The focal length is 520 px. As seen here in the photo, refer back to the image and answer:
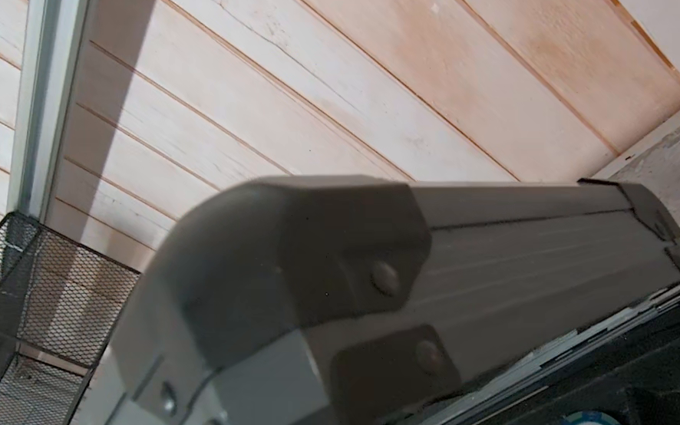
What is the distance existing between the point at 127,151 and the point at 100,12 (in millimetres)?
127

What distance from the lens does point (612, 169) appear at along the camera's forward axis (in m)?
0.381

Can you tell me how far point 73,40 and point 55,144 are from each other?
0.116 m

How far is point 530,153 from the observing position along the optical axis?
427 mm

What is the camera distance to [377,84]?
1.424 ft

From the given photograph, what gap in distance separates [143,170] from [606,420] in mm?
477

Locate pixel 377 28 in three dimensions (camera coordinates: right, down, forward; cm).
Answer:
(3.1, -12.5, 40.6)

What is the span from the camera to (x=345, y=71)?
43.6 cm

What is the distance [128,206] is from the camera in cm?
59.6

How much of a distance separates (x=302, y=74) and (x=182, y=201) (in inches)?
8.12

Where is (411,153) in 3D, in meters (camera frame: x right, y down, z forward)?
(0.066, -0.046, 0.464)

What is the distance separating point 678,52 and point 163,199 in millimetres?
485

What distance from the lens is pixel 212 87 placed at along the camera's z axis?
48.0 cm

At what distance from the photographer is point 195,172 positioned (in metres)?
0.547

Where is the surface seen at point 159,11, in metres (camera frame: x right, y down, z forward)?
(-0.134, -0.140, 0.450)

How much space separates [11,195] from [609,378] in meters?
0.560

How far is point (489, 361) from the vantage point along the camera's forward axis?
0.076m

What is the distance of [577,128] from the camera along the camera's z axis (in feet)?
1.309
